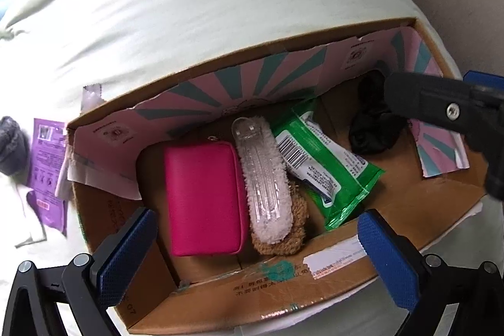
Query: Which side of the green wipes pack do I nudge, right or left, so it ends up closer to the middle of the image?
1: right
2: left
Result: 1
Query: Which of the two gets the larger horizontal pixel coordinate, the pink pouch or the green wipes pack?
1: the pink pouch
2: the green wipes pack
Result: 2
Query: Suppose the photo fades out column by column, beginning on the right. Is the box at (173, 295) gone before the middle of the picture?
1: yes
2: no
Result: 2
Query: If the box at (173, 295) were pushed sideways toward the image's middle, would it go right or left?
1: left
2: right
Result: 2
